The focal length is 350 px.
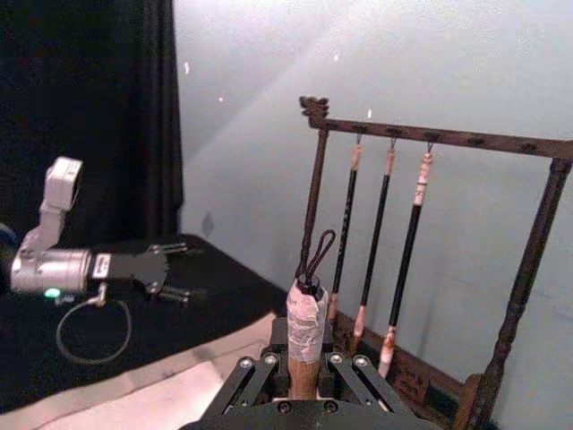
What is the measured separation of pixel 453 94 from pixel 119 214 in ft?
2.950

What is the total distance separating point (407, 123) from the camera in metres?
0.489

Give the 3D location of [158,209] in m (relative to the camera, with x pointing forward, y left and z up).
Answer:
(1.045, 0.375, 0.018)

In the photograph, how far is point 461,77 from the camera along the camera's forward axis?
0.428 m

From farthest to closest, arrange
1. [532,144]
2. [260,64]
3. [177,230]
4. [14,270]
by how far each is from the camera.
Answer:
[177,230], [260,64], [14,270], [532,144]

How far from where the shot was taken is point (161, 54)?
96.9 centimetres

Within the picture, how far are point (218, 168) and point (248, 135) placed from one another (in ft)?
0.507

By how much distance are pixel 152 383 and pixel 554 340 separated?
1.566 feet

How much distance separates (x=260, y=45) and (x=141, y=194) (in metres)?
0.570

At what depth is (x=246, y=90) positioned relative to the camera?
2.506 feet

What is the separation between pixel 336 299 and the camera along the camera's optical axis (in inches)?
17.39

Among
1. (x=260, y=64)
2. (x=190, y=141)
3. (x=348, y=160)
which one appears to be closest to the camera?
(x=348, y=160)

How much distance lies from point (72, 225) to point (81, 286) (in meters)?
0.594

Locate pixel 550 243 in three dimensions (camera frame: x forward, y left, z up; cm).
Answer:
(37.8, -28.8, -3.0)

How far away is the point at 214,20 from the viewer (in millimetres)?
827

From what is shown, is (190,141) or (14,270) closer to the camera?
(14,270)

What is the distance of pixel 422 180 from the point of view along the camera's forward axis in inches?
13.38

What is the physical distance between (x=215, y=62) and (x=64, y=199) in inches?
23.71

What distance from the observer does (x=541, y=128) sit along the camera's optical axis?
0.373 m

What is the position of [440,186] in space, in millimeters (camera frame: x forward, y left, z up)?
(464, -207, 38)

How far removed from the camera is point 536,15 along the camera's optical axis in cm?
36.6

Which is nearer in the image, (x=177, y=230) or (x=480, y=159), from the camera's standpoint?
(x=480, y=159)

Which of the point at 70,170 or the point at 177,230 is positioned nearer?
the point at 70,170
